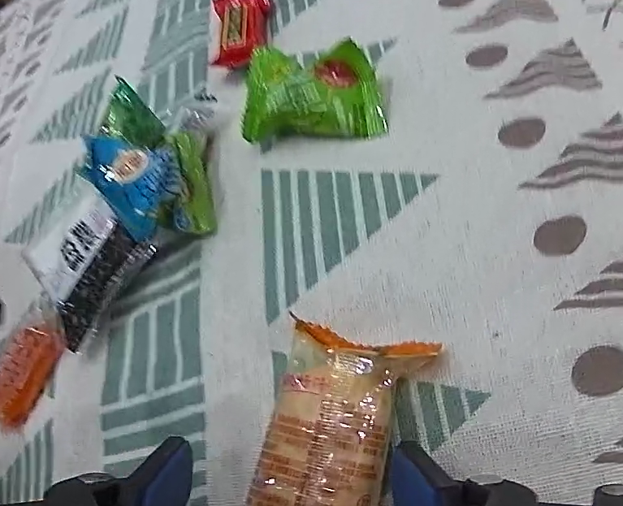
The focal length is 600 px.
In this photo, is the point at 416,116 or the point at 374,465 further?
the point at 416,116

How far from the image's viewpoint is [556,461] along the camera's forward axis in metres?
0.150

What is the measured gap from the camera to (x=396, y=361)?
0.580 feet

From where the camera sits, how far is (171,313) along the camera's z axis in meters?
0.242

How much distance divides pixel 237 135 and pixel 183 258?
6.5 centimetres

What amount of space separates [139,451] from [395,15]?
0.732 ft

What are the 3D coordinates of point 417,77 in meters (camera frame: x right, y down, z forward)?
(0.044, -0.074, 0.244)

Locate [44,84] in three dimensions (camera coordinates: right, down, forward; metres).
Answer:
(-0.207, -0.135, 0.431)

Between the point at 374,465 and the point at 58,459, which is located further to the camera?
the point at 58,459

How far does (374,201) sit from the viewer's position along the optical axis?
221mm

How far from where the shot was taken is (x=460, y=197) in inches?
8.05

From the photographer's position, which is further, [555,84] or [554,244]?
[555,84]

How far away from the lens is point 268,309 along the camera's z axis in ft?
0.720

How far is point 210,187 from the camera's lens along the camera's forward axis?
10.51 inches

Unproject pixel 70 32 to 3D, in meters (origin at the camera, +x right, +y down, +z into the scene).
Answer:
(-0.203, -0.192, 0.465)

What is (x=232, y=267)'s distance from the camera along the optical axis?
23.7cm

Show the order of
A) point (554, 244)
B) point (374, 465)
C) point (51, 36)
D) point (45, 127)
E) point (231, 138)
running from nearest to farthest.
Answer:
1. point (374, 465)
2. point (554, 244)
3. point (231, 138)
4. point (45, 127)
5. point (51, 36)

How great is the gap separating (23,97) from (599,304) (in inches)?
17.42

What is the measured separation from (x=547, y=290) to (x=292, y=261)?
94 millimetres

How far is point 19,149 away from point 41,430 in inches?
8.89

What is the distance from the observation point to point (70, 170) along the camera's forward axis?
339mm

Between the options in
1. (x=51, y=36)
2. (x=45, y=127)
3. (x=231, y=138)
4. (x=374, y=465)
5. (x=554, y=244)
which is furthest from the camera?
(x=51, y=36)

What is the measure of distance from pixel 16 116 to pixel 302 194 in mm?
308
